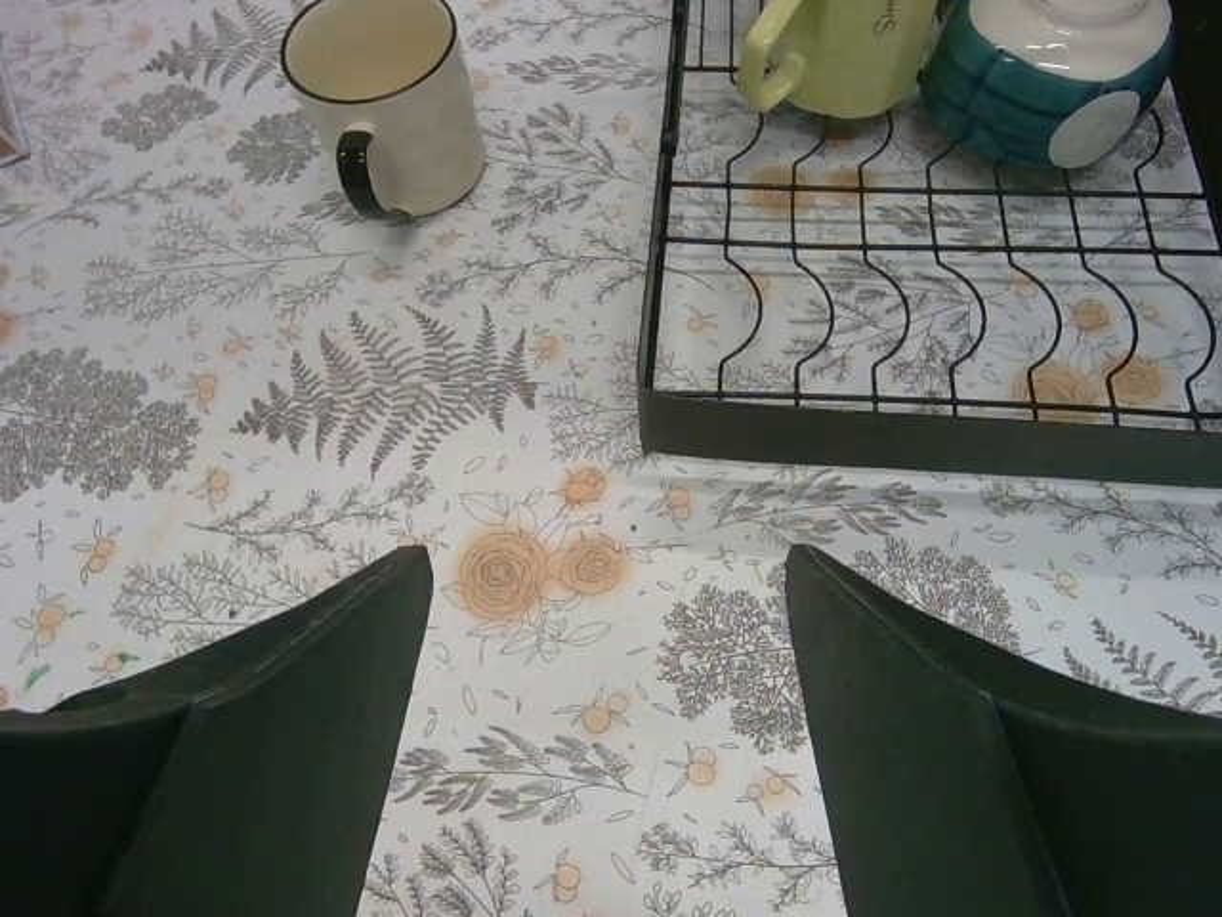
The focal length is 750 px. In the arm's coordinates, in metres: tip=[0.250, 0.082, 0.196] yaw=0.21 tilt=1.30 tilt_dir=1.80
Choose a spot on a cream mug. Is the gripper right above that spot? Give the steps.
Cream mug: pixel (375, 67)
Going straight down, the gripper lands at: (637, 695)
Offset right in the picture ≈ -0.135 m
Offset up in the picture ≈ 0.317 m
Picture right, in the arm's axes = (cos(yaw), sin(yaw)) = (cos(0.21), sin(0.21)) = (0.978, 0.208)
Picture up, in the arm's axes = (-sin(yaw), cos(yaw)) = (-0.208, 0.978)
Move = offset right × picture right + offset up × picture up = -0.135 × (0.978, 0.208) + 0.317 × (-0.208, 0.978) = (-0.198, 0.282) m
New position = tip + move = (0.250, 0.082) + (-0.198, 0.282) = (0.052, 0.364) m
Length of the move = √((-0.198)² + 0.282²) = 0.345 m
Lined up (within 0.02 m)? 0.345 ≥ 0.02, so no
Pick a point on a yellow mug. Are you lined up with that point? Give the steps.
Yellow mug: pixel (846, 58)
Going straight down, the gripper lands at: (637, 695)
Offset right in the picture ≈ 0.114 m
Offset up in the picture ≈ 0.304 m
Picture right, in the arm's axes = (cos(yaw), sin(yaw)) = (cos(0.21), sin(0.21)) = (0.978, 0.208)
Picture up, in the arm's axes = (-sin(yaw), cos(yaw)) = (-0.208, 0.978)
Move = offset right × picture right + offset up × picture up = 0.114 × (0.978, 0.208) + 0.304 × (-0.208, 0.978) = (0.048, 0.321) m
New position = tip + move = (0.250, 0.082) + (0.048, 0.321) = (0.298, 0.403) m
Length of the move = √(0.048² + 0.321²) = 0.325 m
Lined up (within 0.02 m)? 0.325 ≥ 0.02, so no
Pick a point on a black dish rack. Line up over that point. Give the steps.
Black dish rack: pixel (1114, 444)
Going straight down, the gripper lands at: (637, 695)
Offset right in the picture ≈ 0.191 m
Offset up in the picture ≈ 0.086 m
Picture right, in the arm's axes = (cos(yaw), sin(yaw)) = (cos(0.21), sin(0.21)) = (0.978, 0.208)
Picture up, in the arm's axes = (-sin(yaw), cos(yaw)) = (-0.208, 0.978)
Move = offset right × picture right + offset up × picture up = 0.191 × (0.978, 0.208) + 0.086 × (-0.208, 0.978) = (0.169, 0.124) m
New position = tip + move = (0.250, 0.082) + (0.169, 0.124) = (0.419, 0.206) m
Length of the move = √(0.169² + 0.124²) = 0.210 m
Already lined up (within 0.02 m)? 0.210 ≥ 0.02, so no
